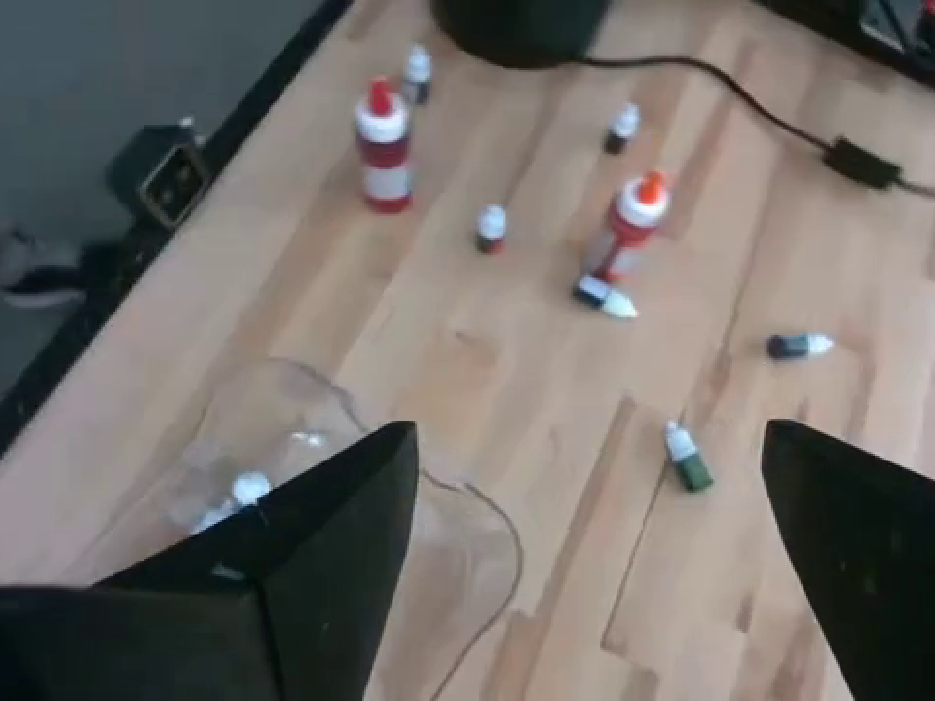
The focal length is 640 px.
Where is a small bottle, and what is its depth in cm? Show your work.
Position in the image: (793, 347)
Opposite edges: (768, 348), (832, 344)
Size in the image = √((832 − 768)² + (348 − 344)²) = 64 px
True size ≈ 4.9 cm
Depth = focal length × true size / size in the image = 640 × 4.9 / 64 = 49.0 cm
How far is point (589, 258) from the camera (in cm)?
46.0
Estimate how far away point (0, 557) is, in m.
0.346
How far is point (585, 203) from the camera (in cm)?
48.5
